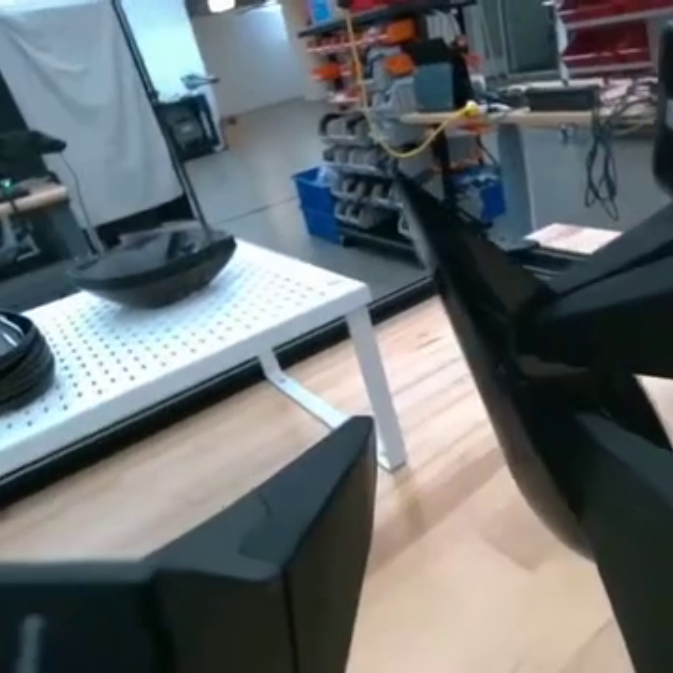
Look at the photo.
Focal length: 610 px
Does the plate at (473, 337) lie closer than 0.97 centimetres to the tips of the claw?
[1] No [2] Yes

1

